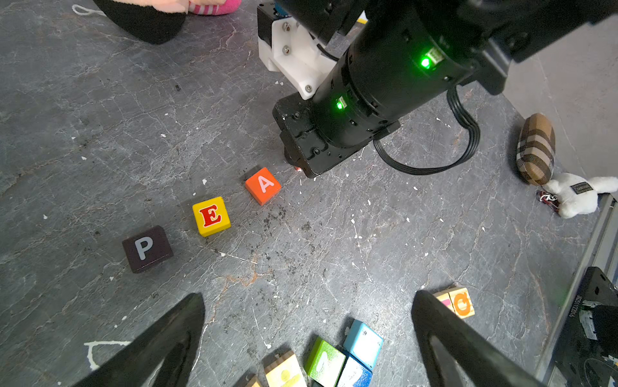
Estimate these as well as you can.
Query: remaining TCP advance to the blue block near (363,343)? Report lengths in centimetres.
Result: About 6.3 cm.
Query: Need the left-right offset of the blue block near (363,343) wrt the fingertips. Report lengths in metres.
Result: 0.055 m right, more or less.
